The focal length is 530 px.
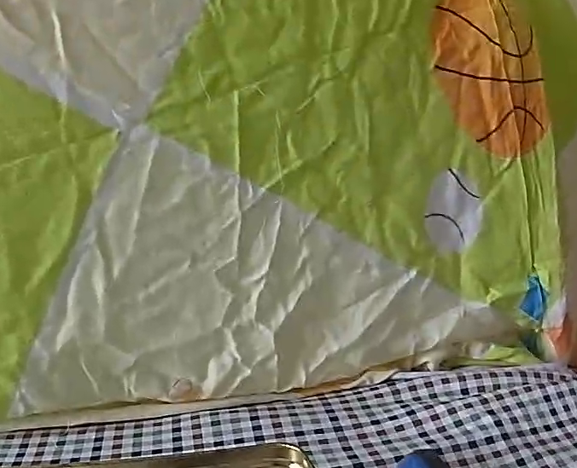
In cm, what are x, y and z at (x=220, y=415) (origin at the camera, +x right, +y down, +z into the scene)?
(-4.7, 13.0, 36.0)

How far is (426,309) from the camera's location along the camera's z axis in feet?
1.36

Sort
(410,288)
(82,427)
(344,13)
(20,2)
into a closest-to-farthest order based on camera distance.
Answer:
(20,2) → (82,427) → (344,13) → (410,288)

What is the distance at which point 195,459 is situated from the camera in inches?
9.23

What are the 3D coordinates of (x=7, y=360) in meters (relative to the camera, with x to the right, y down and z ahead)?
(-0.185, 0.081, 0.304)

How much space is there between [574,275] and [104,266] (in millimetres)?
482

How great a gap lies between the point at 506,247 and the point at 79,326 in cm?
35.2

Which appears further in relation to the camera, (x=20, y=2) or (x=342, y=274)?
(x=342, y=274)

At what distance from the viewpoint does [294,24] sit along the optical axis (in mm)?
356

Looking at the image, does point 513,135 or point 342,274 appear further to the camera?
point 513,135

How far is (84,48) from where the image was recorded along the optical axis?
30.6 centimetres

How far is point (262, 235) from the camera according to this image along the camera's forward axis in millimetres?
360

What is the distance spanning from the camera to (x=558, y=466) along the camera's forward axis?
0.29m

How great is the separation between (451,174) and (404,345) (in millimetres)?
143

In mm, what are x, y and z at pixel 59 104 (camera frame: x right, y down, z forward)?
(-141, -86, 303)

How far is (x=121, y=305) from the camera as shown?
33.0 cm

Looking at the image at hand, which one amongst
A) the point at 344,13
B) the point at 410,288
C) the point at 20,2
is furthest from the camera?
the point at 410,288

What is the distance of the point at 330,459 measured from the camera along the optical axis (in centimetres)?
30.7

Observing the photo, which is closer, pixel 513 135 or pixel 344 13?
pixel 344 13

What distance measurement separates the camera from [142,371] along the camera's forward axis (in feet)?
1.13

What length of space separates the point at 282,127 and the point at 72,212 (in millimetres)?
152

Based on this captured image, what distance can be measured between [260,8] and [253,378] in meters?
0.27

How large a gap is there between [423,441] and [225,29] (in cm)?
30.3
